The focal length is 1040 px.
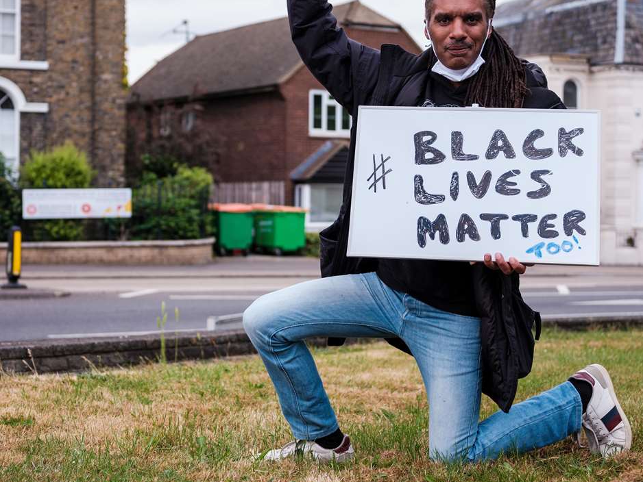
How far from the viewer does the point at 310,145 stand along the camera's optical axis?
1340 inches

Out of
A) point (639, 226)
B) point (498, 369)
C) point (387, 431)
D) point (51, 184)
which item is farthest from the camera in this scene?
point (639, 226)

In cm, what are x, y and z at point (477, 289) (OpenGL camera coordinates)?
(61, -19, -408)

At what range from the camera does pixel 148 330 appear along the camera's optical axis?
11.5 metres

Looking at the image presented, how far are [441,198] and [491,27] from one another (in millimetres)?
750

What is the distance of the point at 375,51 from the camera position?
4459 mm

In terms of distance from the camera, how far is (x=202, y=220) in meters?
24.8

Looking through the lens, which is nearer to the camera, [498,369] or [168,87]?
[498,369]

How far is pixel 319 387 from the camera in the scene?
4365 millimetres

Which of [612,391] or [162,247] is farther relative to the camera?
[162,247]

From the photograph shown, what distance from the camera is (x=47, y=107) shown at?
25.4 m

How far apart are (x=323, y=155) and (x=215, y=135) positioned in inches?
144

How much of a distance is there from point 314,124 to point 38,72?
1114 centimetres

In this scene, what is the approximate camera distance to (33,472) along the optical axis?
407 centimetres

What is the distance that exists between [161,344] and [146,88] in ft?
120

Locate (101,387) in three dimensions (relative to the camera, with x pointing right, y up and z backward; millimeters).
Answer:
(-1333, -891, -6312)

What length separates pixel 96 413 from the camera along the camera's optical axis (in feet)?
18.1

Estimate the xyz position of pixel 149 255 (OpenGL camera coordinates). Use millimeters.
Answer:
(-3899, -316, -23433)

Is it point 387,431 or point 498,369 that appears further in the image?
point 387,431

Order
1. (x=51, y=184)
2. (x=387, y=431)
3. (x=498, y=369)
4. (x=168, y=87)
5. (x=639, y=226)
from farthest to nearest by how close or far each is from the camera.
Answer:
(x=168, y=87) → (x=639, y=226) → (x=51, y=184) → (x=387, y=431) → (x=498, y=369)

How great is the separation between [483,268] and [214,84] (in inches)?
1340

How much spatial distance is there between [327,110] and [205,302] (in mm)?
19761

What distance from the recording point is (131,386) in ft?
21.0
